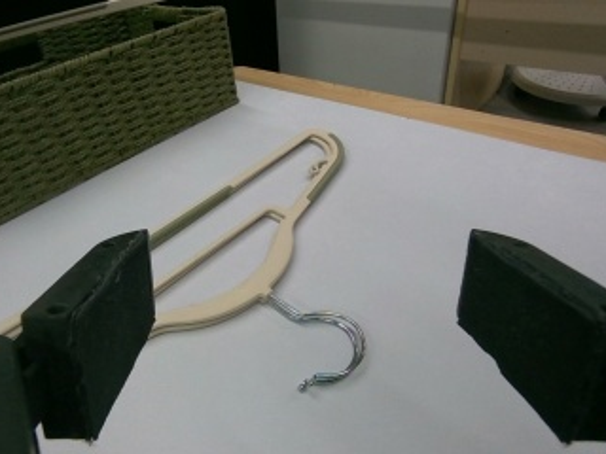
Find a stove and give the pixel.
I don't see a stove.
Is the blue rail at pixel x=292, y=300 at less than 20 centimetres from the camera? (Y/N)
I can't answer that: there isn't a blue rail in the photo.
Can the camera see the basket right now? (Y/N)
Y
